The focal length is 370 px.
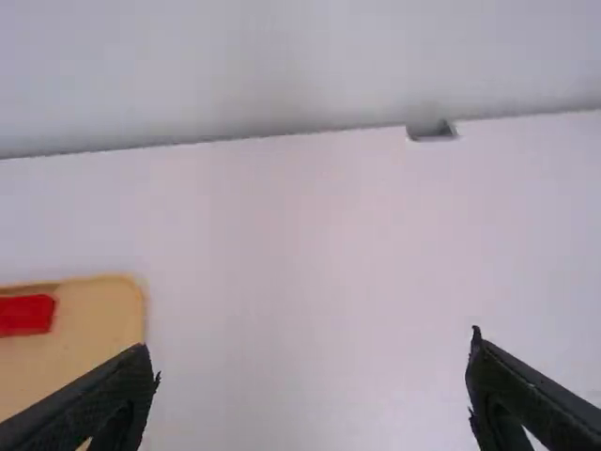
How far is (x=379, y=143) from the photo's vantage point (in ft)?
1.555

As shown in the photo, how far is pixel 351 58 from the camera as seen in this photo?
1.376 feet

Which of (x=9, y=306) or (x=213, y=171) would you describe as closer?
(x=9, y=306)

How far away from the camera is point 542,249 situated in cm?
39.6

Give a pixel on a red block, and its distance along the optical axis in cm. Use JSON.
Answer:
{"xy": [25, 315], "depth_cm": 32.2}

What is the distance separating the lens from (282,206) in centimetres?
41.8

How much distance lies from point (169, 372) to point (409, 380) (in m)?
0.213

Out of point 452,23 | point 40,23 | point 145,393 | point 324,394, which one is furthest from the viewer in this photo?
point 452,23

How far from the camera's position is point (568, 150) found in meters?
0.474

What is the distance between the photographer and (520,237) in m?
0.404

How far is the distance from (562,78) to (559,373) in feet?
1.247

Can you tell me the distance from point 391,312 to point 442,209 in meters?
0.142

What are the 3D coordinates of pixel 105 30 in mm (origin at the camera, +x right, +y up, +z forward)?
(-200, 196, 357)

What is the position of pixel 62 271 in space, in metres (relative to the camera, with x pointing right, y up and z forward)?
(-0.250, -0.043, 0.369)

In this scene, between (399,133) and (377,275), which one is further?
(399,133)

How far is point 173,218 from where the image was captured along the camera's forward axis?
1.330 feet

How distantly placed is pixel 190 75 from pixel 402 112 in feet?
0.899

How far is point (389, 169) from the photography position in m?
0.450
